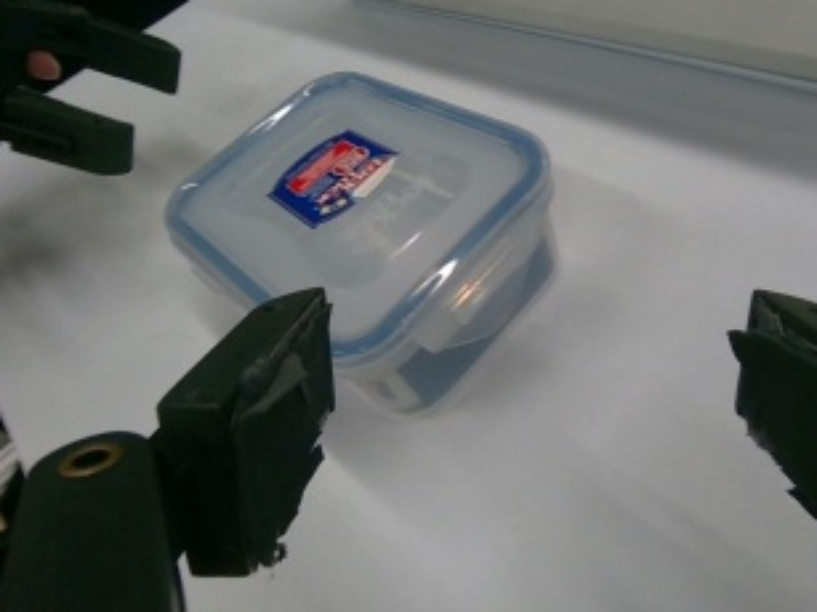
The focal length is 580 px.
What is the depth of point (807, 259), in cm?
18.1
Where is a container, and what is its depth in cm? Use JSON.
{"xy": [363, 227], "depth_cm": 16.8}
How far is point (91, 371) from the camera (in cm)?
24.0
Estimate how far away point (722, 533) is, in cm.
14.4
